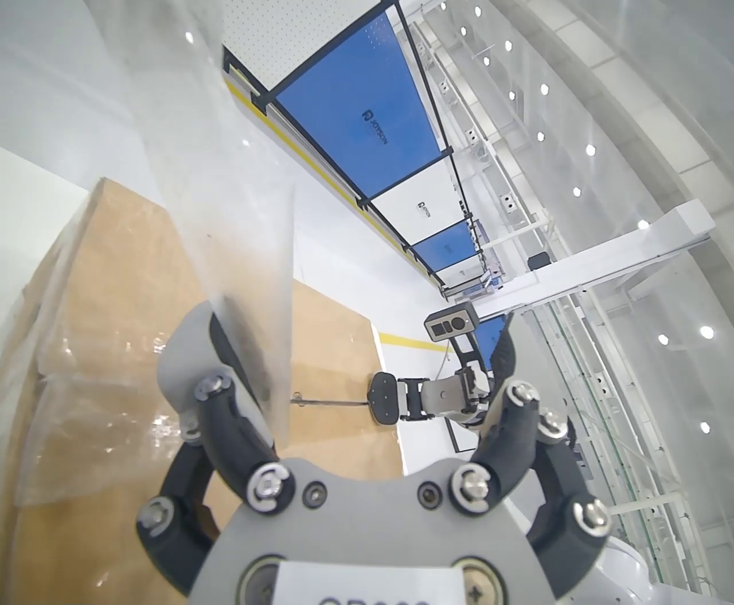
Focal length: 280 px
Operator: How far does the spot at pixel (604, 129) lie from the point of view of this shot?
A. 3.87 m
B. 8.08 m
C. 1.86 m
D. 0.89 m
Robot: A
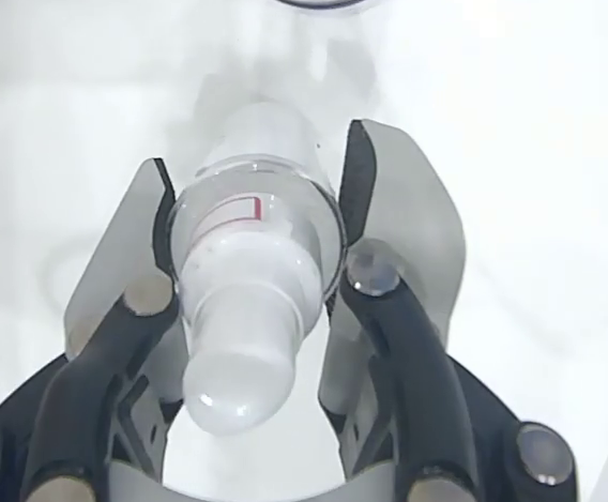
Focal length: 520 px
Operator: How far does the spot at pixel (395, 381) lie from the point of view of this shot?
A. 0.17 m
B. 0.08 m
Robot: B
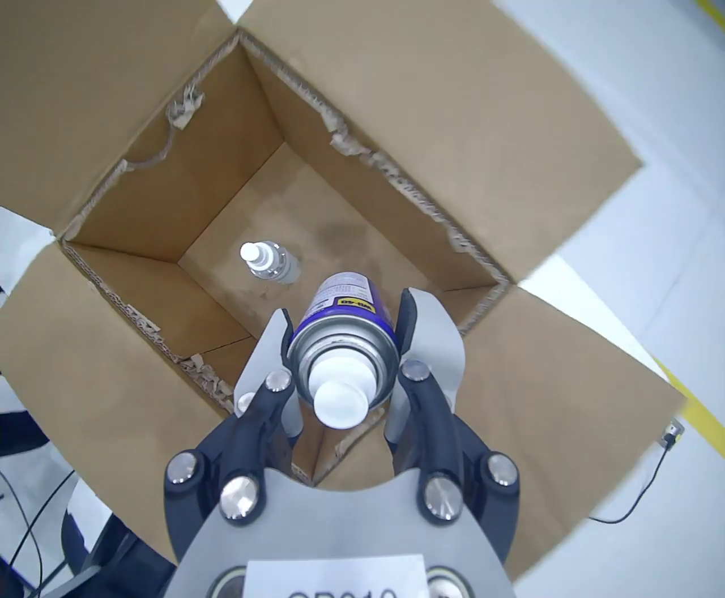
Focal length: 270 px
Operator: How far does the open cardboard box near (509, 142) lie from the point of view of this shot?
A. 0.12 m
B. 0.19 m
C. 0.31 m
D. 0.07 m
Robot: B
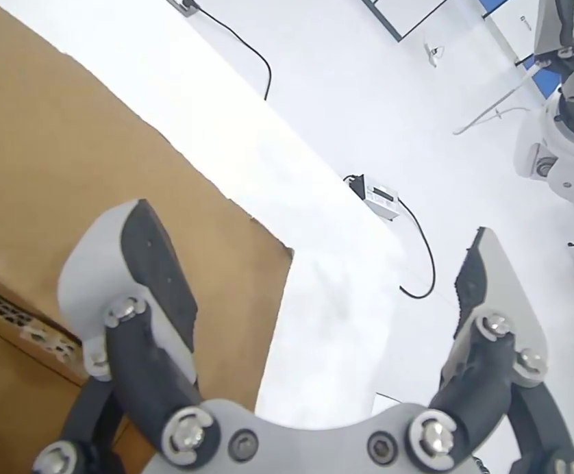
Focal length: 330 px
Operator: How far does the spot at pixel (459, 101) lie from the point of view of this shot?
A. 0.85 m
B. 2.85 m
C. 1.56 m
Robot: B
